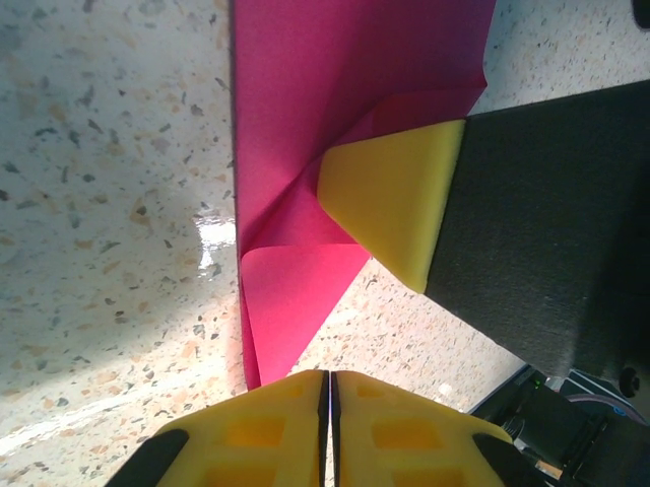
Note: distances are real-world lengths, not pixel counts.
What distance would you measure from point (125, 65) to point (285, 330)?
8.6 cm

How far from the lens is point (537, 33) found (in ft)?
0.501

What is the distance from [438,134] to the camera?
0.074 m

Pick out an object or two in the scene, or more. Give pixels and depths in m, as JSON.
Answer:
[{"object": "paper", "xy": [325, 91], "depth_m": 0.098}]

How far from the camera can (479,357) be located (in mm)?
291

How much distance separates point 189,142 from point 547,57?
0.524 feet

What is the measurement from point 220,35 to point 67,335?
0.227ft

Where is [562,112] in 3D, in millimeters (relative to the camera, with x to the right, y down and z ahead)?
(39, -21, 64)

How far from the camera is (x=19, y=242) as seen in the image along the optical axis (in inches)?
2.74

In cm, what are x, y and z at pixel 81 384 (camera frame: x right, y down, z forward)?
(-5.6, 3.2, 8.9)

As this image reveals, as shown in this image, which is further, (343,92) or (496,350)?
(496,350)

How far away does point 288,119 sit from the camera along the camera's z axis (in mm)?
95

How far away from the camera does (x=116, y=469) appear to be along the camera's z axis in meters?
0.107

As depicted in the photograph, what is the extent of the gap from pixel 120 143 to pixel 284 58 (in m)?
0.039

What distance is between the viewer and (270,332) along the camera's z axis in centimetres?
12.3

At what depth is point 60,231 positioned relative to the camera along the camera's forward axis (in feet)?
0.240

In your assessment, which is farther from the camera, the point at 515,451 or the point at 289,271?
the point at 289,271

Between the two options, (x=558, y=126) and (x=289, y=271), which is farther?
(x=289, y=271)
